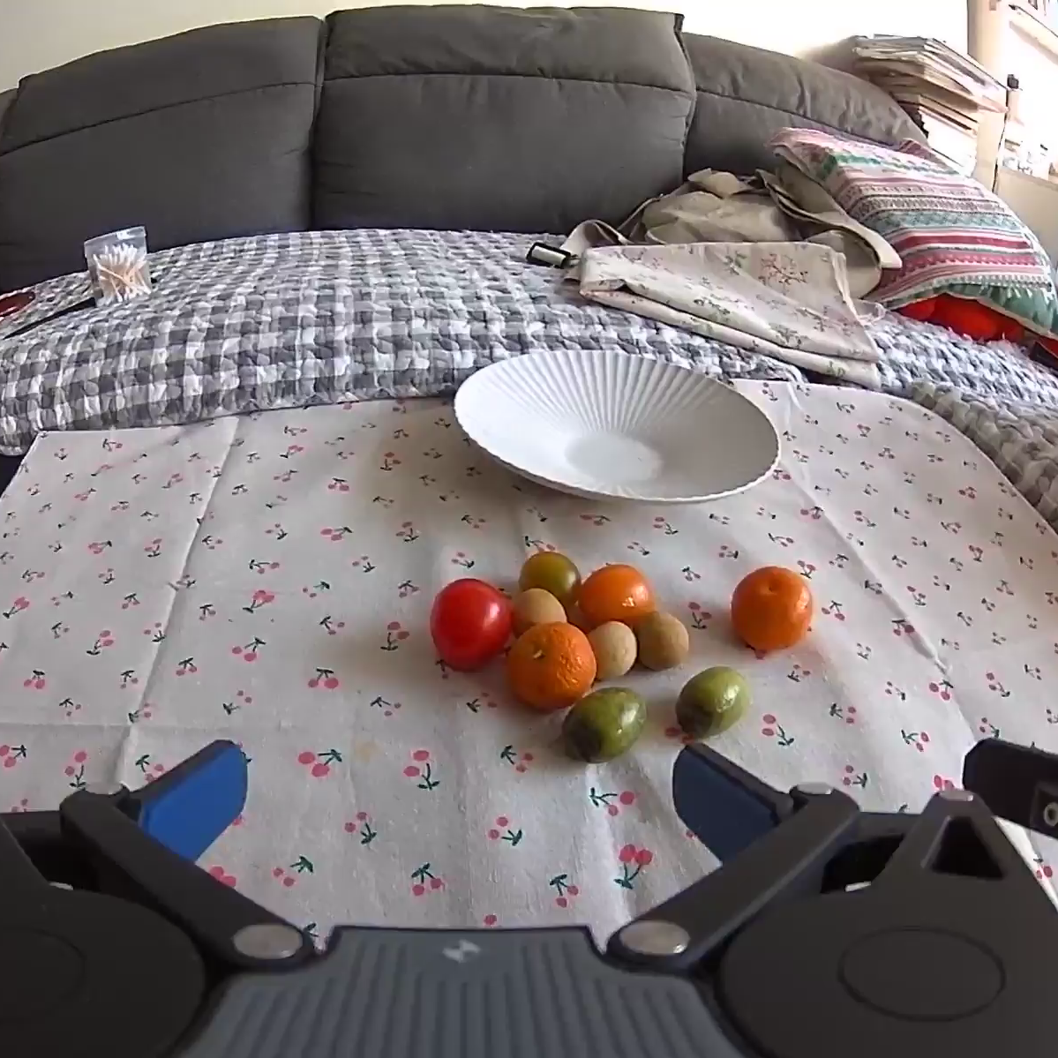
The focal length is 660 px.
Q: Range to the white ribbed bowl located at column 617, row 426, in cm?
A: about 45.9 centimeters
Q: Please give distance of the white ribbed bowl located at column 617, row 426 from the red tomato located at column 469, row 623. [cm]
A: about 25.0 centimeters
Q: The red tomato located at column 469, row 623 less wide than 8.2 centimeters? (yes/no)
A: yes
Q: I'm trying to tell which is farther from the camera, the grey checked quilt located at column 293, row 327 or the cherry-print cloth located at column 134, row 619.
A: the grey checked quilt
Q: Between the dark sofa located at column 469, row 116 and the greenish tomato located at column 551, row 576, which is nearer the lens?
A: the greenish tomato
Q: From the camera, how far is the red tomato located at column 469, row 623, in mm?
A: about 280 millimeters
